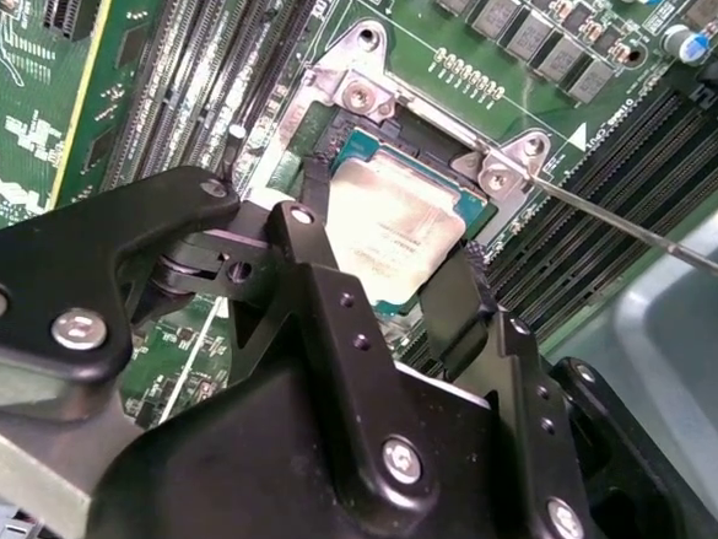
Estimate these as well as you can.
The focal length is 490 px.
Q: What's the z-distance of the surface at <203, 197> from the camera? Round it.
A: 0.10 m
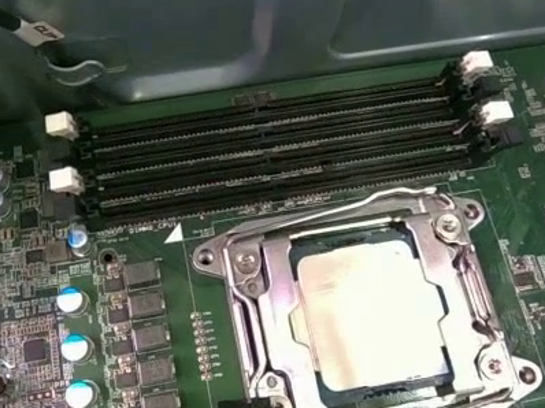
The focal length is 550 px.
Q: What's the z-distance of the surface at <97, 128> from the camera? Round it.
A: 0.19 m
